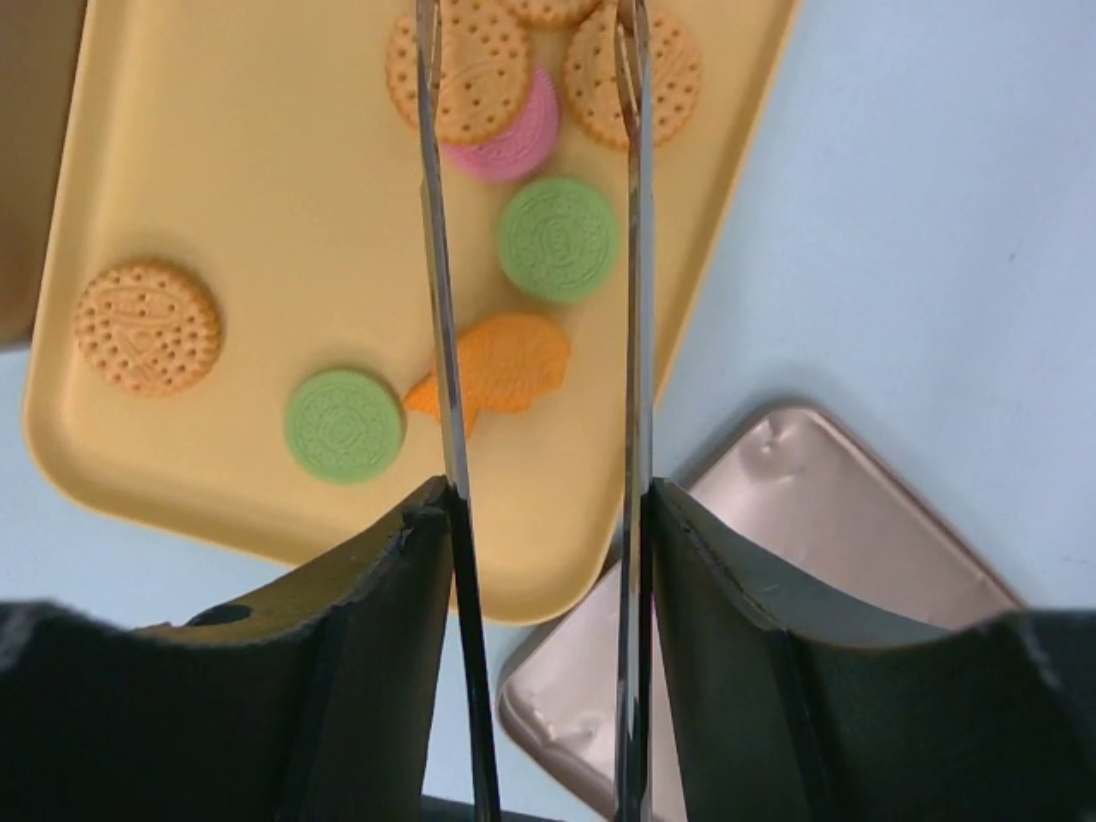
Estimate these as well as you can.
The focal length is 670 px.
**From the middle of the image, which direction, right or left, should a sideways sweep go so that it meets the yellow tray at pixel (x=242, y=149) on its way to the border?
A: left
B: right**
A

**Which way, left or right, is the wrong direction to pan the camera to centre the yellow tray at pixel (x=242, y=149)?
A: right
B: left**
A

